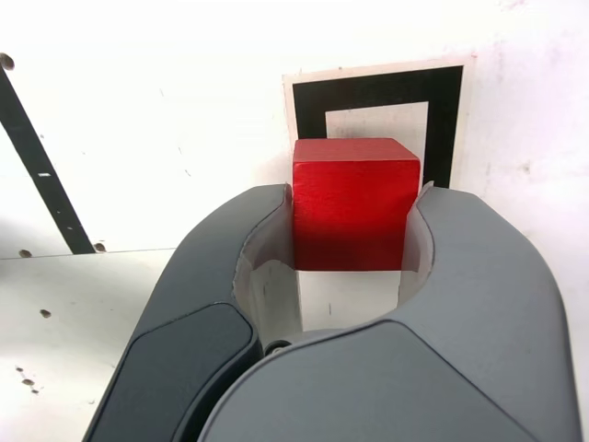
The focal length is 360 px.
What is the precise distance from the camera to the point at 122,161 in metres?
0.24

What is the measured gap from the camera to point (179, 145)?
233 mm

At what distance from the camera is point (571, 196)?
0.24 meters

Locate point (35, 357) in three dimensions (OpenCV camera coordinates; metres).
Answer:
(-0.256, 0.136, 0.355)

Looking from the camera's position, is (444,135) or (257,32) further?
(444,135)

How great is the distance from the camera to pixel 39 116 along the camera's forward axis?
22.7cm

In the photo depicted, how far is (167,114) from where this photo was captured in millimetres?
223

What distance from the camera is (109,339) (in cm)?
33.5

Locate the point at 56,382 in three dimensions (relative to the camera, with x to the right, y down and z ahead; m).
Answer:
(-0.248, 0.170, 0.375)

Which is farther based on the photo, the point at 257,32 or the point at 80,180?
the point at 80,180

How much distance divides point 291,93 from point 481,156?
12.7cm

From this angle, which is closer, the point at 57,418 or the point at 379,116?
the point at 379,116

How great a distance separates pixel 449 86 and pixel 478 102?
2.1cm

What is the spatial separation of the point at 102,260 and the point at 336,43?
0.24 metres

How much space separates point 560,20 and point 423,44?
7.0 cm

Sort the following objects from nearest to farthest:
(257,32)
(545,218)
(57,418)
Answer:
(257,32) < (545,218) < (57,418)

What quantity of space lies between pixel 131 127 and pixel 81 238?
105 mm

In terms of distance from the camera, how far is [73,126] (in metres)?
0.23

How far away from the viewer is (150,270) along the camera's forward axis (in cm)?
28.9

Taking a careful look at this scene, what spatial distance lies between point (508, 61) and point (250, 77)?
0.15 meters

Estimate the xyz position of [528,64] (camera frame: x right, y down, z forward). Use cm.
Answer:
(13.3, -8.8, 20.0)

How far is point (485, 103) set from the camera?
21.1 centimetres

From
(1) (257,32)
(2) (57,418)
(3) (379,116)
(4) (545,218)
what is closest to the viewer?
(1) (257,32)
